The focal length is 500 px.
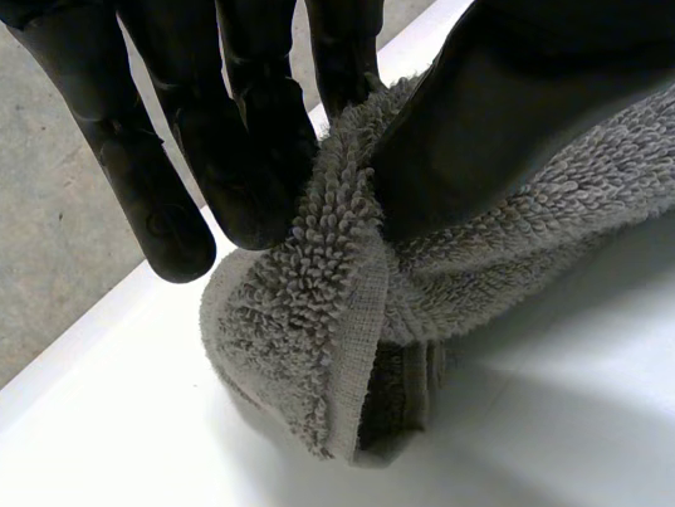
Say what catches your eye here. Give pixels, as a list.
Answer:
- towel [324, 320]

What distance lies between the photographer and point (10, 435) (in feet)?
1.442

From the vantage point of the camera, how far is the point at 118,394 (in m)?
0.406

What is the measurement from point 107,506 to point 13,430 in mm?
205

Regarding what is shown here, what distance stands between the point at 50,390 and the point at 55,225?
7.53 inches

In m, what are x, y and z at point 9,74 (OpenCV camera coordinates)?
(-0.350, -0.191, 0.521)

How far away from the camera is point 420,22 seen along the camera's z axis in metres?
0.783

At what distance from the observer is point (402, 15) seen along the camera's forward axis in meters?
0.797

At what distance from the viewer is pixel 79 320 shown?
1.862 feet

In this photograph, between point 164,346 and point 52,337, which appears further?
point 52,337

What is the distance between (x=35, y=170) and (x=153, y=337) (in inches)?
10.06

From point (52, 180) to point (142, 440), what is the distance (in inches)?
13.73

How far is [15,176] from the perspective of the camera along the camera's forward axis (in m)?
0.530

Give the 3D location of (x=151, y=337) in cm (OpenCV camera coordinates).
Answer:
(-17.2, 7.8, 44.8)

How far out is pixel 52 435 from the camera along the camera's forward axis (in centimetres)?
40.7

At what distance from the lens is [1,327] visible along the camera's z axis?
1.743 feet

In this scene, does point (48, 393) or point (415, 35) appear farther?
point (415, 35)

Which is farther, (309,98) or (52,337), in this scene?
(309,98)
